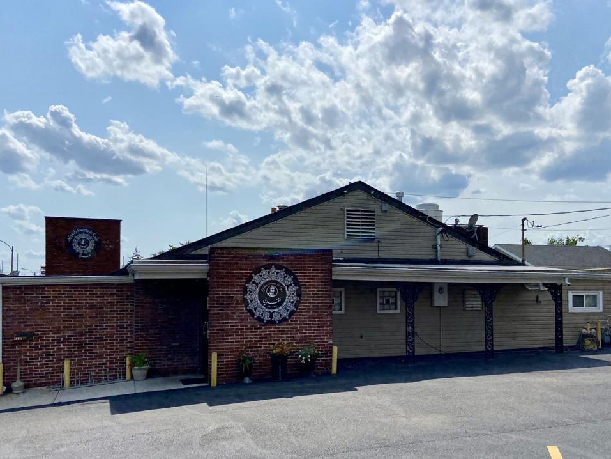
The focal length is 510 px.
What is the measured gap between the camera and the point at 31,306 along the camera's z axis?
40.0 feet

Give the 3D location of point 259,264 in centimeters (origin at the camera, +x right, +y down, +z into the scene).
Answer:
(-112, 85, 1252)

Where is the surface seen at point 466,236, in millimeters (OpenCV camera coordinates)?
(5911, 247, 18609)

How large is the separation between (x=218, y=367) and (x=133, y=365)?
7.57 feet

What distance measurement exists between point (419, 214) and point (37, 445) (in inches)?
535

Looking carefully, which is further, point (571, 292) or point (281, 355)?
point (571, 292)

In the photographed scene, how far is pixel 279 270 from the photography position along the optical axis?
12.6 m

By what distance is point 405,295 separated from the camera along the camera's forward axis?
1496cm

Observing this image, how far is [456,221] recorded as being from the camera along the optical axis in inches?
883

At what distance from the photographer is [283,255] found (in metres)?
12.7

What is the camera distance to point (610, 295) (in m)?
18.8

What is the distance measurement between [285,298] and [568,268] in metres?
27.6

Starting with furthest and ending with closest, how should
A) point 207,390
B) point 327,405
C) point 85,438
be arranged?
1. point 207,390
2. point 327,405
3. point 85,438

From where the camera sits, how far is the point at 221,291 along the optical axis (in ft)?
39.9

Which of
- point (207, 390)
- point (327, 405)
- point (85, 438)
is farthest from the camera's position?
point (207, 390)

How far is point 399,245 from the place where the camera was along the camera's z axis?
17596 millimetres

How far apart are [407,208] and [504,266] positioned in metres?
4.17

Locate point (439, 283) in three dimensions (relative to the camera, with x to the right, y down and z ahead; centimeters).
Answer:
(420, 169, 1588)

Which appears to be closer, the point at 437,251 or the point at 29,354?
the point at 29,354

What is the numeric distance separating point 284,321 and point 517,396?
548cm

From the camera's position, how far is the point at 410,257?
57.9 ft

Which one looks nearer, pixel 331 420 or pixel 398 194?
pixel 331 420

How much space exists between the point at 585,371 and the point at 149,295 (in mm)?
11339
